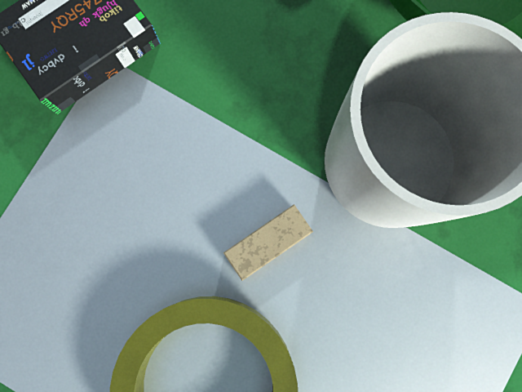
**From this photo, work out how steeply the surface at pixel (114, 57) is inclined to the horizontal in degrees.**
~90 degrees

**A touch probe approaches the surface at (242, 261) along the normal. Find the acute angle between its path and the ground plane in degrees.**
~90 degrees

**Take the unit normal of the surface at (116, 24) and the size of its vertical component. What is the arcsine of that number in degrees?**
~90 degrees

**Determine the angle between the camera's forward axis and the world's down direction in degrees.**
~8 degrees

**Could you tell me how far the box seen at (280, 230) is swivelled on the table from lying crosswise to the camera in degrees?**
~34 degrees

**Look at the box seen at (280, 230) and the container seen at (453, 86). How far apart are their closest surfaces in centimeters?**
~2.5 cm

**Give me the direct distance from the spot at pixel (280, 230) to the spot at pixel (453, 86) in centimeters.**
~12.4 cm

